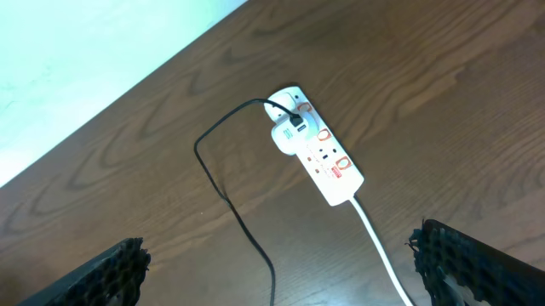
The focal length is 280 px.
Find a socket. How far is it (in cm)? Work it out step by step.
Location: (328, 164)
Edge pixels: (297, 156), (332, 132)
Apparent size = √((332 - 297)² + (156 - 132)²) = 42 px
Actual size ≈ 6.7 cm
Depth = focal length · actual size / apparent size = 280 · 6.7 / 42 = 44.7 cm
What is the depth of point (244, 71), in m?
0.511
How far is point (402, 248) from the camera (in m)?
0.086
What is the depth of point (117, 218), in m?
0.538
